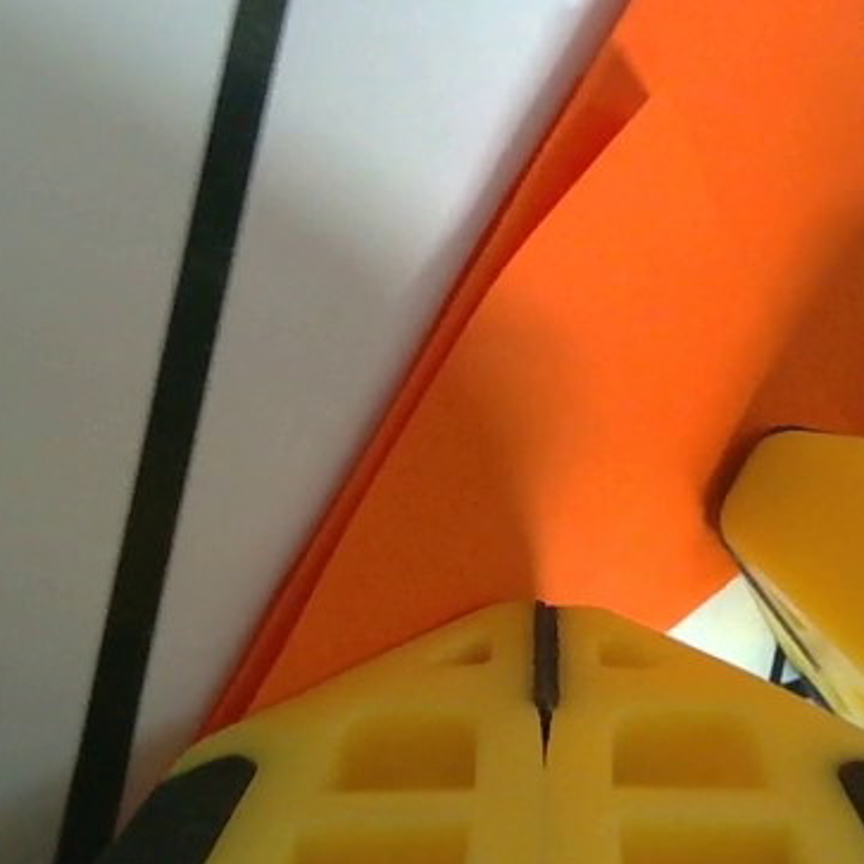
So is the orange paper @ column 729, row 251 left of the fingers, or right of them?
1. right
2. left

1

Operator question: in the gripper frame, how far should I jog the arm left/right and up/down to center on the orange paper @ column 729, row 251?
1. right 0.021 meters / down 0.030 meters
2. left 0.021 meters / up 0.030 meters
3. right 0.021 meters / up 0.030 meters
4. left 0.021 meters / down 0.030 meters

3

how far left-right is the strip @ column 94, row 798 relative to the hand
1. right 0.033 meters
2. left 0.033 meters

2

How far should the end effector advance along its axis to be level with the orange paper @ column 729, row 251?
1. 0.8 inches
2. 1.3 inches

2

